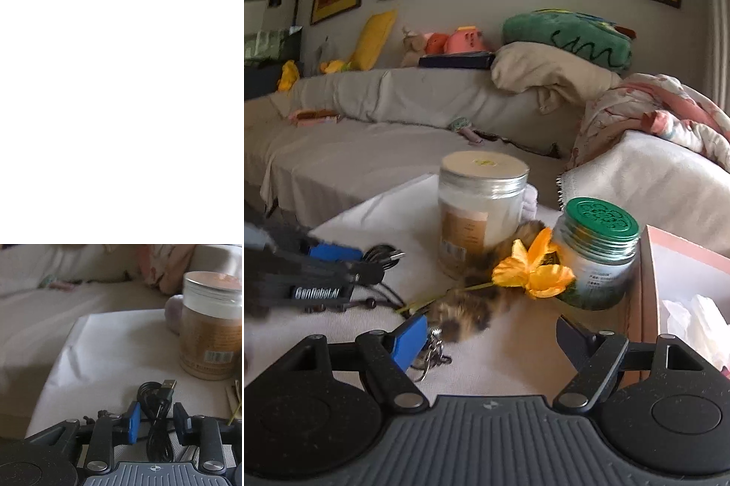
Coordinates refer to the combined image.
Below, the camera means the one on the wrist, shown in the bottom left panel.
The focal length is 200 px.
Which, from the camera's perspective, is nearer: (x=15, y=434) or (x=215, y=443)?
(x=215, y=443)

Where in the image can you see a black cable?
[158,406]

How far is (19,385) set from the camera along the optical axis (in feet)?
1.481

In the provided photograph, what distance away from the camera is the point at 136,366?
22.3cm

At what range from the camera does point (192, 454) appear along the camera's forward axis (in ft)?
0.401

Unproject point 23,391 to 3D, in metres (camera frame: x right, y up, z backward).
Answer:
(-0.256, -0.068, -0.462)

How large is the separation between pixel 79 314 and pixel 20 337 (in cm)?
17.8

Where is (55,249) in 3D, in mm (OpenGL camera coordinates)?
(-339, 539, -789)

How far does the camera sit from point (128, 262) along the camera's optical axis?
81.2 cm

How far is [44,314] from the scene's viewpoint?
56.2cm

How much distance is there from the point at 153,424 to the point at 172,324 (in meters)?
0.183

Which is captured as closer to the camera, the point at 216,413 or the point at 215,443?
the point at 215,443

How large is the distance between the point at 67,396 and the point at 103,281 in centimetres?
74.7

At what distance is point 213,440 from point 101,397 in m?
0.131

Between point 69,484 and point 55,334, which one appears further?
point 55,334

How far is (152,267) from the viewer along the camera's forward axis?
2.084 ft

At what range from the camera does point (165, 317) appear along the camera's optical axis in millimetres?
319

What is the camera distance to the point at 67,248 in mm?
786
